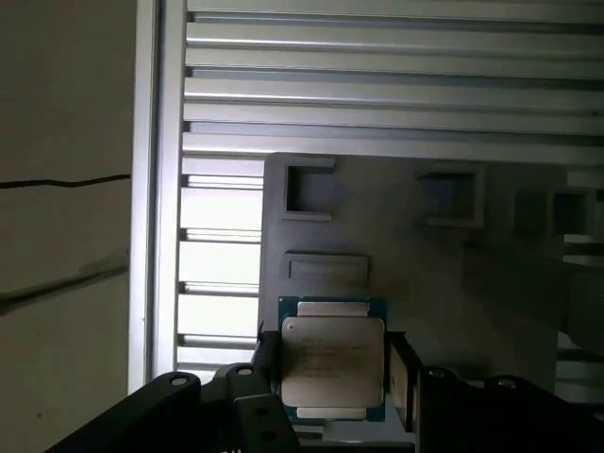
**Question:** In three-dimensional space, how far apart are the cpu at x=332, y=362 and the fixture plate at x=425, y=274?
Options: 139 mm | 77 mm
**Answer:** 139 mm

**Question:** Let me check the distance from the surface at x=73, y=105 to the surface at x=522, y=363.
Options: 588 mm | 128 mm | 274 mm | 1262 mm
**Answer:** 1262 mm

**Question:** Who is nearer to the camera, the surface at x=522, y=363 or the surface at x=73, y=105?
Options: the surface at x=73, y=105 | the surface at x=522, y=363
**Answer:** the surface at x=522, y=363

**Question:** Give the depth of the fixture plate at x=425, y=274 relative to the camera.
Options: 268 mm | 485 mm | 880 mm
**Answer:** 268 mm

**Question:** How far off is the surface at x=137, y=310 from whoever took this picture?
Options: 600 mm | 276 mm
**Answer:** 276 mm

**Question:** Can you measure the surface at x=41, y=375 to the surface at x=565, y=362?
Options: 322 mm | 1361 mm | 663 mm
**Answer:** 1361 mm

